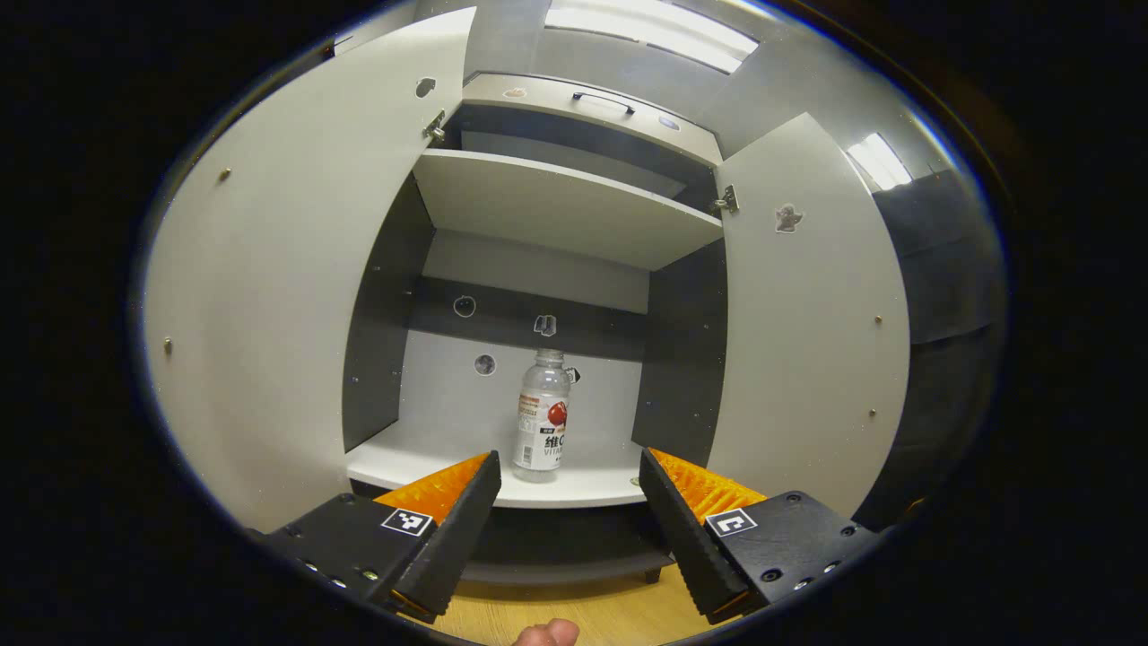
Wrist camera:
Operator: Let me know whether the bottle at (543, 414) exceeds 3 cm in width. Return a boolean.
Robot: True
